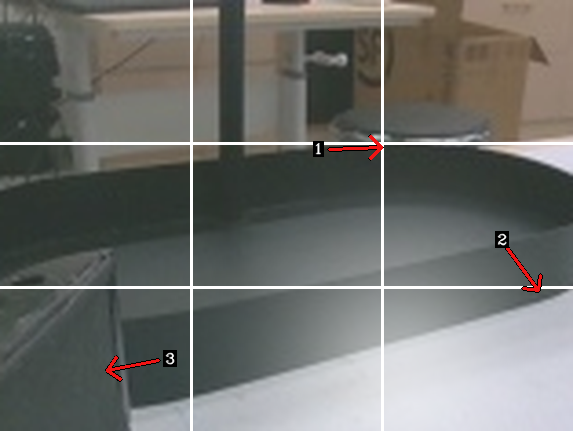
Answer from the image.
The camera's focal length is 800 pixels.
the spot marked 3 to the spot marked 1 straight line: 355 mm
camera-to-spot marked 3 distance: 94 mm
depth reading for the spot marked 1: 437 mm
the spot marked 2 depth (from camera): 311 mm
